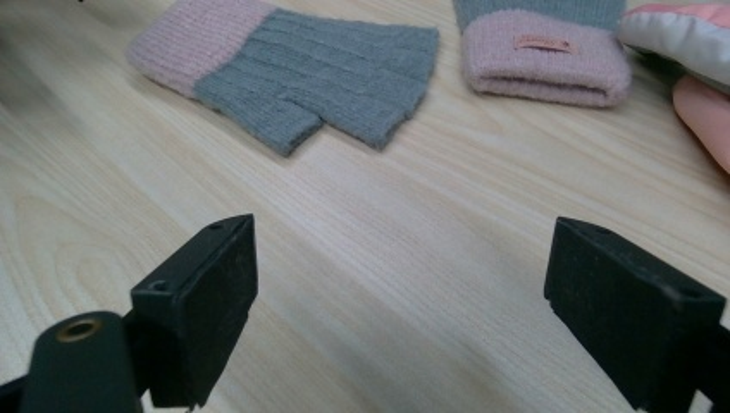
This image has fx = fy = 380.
**Along the viewing direction, how far away is the spot at pixel (383, 229) in inches? Answer in JSON.**
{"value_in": 6.0}

**What's the distance to the spot at pixel (205, 54) from the camera position in inches? Answer in JSON.**
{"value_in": 8.2}

**The spot at pixel (631, 236) — depth in inches? Answer in JSON.**
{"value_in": 5.8}

**Please compare the spot at pixel (150, 262) and the spot at pixel (593, 55) and say which is nearer to the camera. Answer in JSON.**
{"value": "spot at pixel (150, 262)"}

**Work out how far the spot at pixel (236, 64) is from the camera's viewpoint. (Unit: inches) Answer in JSON.**
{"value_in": 8.0}

**Please tell me the depth of the spot at pixel (114, 123) as seen from the camera. (Unit: inches) Answer in JSON.**
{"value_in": 7.5}

**For the log: distance between the spot at pixel (150, 262) and the spot at pixel (205, 54) in inches? Answer in JSON.**
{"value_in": 4.8}

